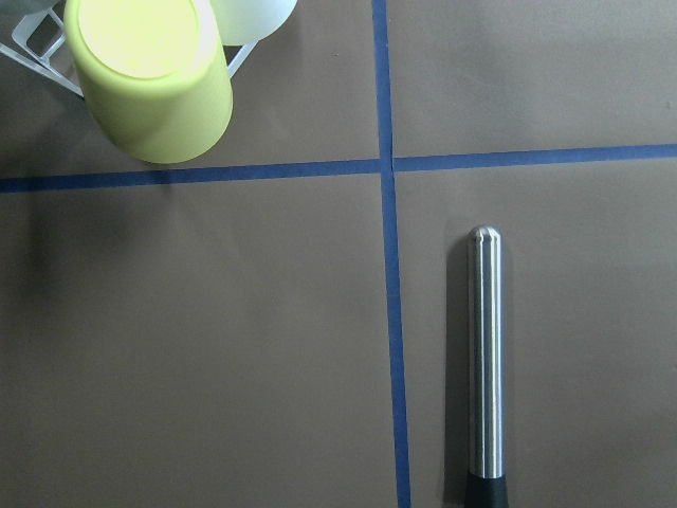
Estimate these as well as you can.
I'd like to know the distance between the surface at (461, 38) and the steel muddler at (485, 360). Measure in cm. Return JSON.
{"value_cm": 22.4}
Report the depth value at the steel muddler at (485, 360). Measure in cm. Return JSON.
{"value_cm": 33.6}
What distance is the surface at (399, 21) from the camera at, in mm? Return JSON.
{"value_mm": 343}
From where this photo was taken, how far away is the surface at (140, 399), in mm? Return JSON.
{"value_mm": 350}
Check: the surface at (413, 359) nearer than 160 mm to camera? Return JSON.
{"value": false}
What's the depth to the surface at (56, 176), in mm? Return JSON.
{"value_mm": 342}
